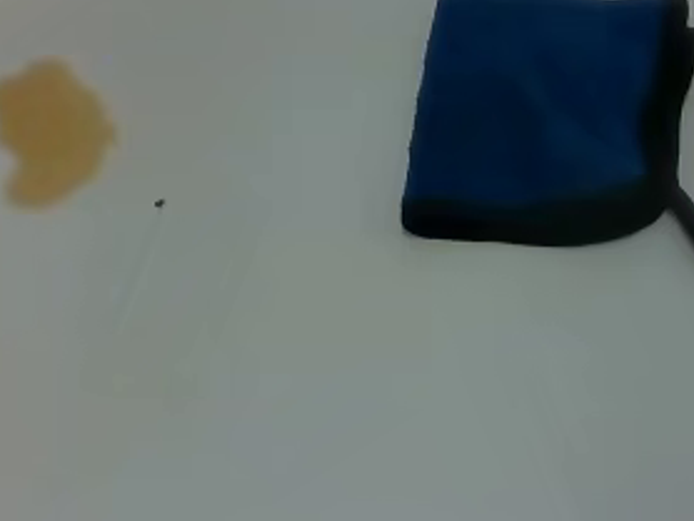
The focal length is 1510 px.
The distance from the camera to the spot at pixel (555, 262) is 57.0 cm.
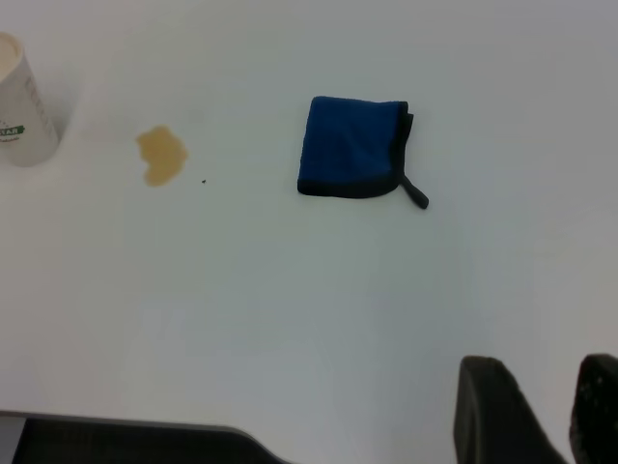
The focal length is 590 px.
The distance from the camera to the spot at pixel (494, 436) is 9.0 cm.
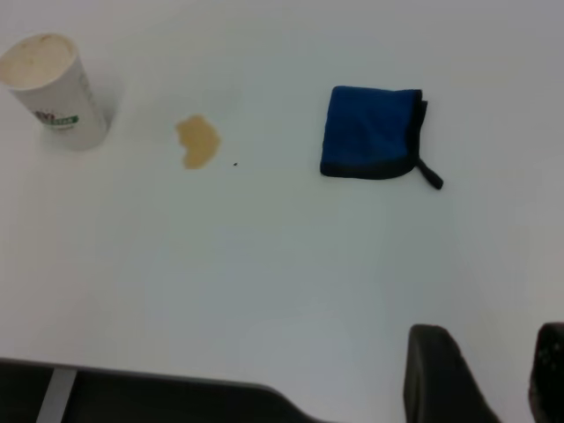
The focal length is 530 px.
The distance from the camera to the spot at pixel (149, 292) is 52.6 cm.
